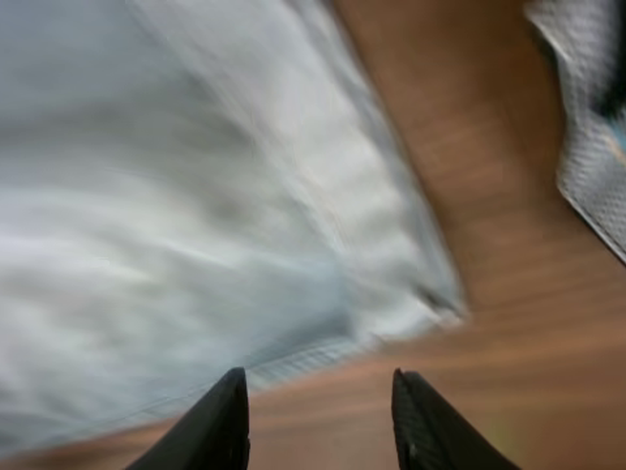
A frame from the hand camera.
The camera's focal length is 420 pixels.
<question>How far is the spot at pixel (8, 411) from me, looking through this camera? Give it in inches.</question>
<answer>11.4 inches.</answer>
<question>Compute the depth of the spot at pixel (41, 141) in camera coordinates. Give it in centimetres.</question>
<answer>16.1 centimetres.</answer>
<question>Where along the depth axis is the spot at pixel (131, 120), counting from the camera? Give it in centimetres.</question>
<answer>14.8 centimetres.</answer>
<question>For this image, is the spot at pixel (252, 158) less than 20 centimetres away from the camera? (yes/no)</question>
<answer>Yes.</answer>
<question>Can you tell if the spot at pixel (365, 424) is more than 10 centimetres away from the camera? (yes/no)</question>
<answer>Yes.</answer>
